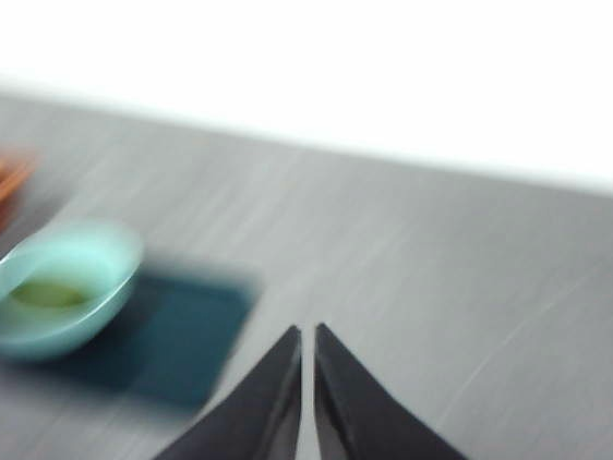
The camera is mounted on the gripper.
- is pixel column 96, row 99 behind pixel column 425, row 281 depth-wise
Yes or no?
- Yes.
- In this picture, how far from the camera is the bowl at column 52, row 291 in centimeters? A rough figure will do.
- 43 cm.
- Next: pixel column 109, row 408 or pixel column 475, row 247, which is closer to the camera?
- Pixel column 109, row 408.
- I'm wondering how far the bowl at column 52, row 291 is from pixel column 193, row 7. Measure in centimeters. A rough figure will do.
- 46 cm.
